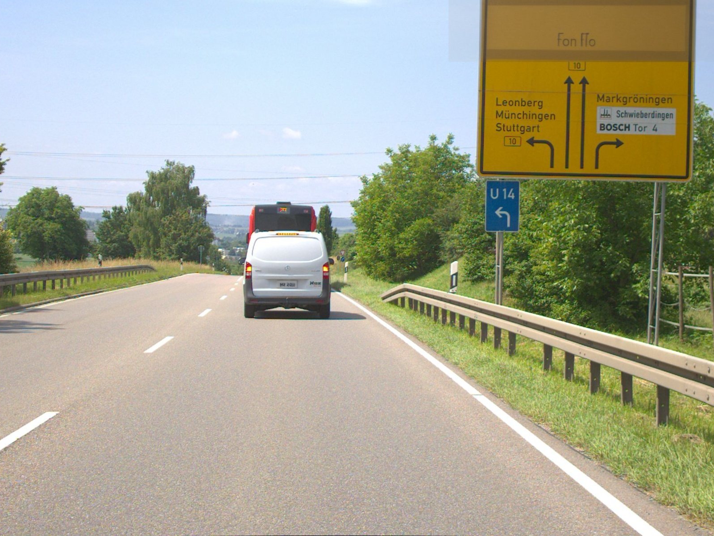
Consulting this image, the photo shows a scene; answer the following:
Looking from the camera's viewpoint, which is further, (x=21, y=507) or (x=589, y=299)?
(x=589, y=299)

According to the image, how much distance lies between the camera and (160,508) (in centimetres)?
889

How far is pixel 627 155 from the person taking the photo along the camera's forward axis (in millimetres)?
26774

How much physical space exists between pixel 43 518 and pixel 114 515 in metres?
0.39

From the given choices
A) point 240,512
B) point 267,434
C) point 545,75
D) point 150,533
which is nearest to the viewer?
point 150,533

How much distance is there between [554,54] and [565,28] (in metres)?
0.48

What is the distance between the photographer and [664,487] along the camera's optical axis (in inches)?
376

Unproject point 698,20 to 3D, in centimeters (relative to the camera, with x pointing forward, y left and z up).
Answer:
(2674, -595, 428)

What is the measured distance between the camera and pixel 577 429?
12.2m

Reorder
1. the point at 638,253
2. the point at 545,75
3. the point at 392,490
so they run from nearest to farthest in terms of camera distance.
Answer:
the point at 392,490 < the point at 545,75 < the point at 638,253

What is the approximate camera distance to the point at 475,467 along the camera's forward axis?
35.7ft

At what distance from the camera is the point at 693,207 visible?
34030mm

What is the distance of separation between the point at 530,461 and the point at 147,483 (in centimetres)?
285

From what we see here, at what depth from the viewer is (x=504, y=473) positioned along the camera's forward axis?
1038 centimetres

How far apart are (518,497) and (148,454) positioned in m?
3.04

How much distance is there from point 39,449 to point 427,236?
69.1 metres

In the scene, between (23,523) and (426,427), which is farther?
(426,427)

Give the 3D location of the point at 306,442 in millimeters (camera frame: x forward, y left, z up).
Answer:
(11884, 394, -1346)

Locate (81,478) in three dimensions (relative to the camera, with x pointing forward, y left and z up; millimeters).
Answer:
(10012, 1808, -1370)

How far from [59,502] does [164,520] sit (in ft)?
2.91

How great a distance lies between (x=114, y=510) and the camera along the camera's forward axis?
29.0 ft

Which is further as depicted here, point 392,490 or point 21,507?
point 392,490

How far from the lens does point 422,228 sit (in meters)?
79.6
